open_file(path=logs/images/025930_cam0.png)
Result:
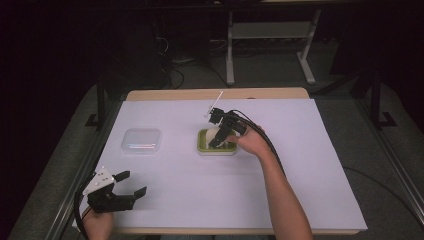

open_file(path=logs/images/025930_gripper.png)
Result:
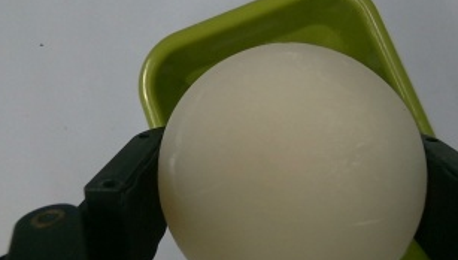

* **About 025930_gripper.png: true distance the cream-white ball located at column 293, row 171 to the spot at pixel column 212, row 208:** 20mm.
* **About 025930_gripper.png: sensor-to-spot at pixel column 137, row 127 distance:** 156mm.
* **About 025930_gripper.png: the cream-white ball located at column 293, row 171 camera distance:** 71mm.
